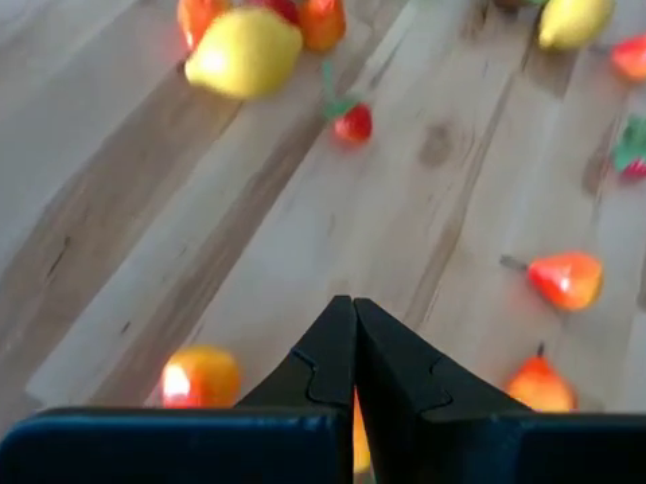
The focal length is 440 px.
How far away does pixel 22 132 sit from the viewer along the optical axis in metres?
0.201

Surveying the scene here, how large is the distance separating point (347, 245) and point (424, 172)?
2.77 inches

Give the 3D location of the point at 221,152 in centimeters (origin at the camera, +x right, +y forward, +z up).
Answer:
(-5.4, 22.8, 4.7)

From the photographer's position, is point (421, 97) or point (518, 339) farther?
point (421, 97)

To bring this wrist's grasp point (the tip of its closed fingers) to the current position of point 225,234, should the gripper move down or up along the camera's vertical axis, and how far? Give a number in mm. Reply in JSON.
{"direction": "up", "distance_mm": 24}

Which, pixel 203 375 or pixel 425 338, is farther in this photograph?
pixel 425 338

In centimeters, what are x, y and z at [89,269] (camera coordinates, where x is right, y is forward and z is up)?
(-10.4, 19.0, -1.2)

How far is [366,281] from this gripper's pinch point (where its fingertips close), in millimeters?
118

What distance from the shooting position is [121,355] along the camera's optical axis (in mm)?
182

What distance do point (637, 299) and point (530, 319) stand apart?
83mm

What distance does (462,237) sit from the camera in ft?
0.829

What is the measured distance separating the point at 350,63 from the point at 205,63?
99 millimetres

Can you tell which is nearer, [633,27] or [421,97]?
[421,97]

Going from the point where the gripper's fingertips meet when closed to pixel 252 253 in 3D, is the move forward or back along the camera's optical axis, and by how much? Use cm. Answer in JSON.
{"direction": "forward", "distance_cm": 10.5}

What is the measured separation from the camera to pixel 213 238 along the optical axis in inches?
8.31

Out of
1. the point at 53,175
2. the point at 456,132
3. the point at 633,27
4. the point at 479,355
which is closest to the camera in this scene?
the point at 53,175

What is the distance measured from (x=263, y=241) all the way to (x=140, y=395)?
0.089 m

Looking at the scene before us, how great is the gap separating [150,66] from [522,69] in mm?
253

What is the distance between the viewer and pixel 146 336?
0.187m

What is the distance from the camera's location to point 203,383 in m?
0.164

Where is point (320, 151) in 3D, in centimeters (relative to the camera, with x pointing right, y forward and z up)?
(-0.1, 24.5, 5.1)

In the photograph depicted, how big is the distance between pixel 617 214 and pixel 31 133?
0.349 meters

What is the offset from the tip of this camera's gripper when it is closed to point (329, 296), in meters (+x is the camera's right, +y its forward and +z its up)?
(-0.003, 0.108, -0.007)

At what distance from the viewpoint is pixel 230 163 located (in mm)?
227

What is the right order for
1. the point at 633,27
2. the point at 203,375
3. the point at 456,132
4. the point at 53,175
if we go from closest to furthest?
1. the point at 203,375
2. the point at 53,175
3. the point at 456,132
4. the point at 633,27

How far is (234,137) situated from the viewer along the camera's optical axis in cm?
23.3

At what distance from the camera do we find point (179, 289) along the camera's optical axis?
7.81 inches
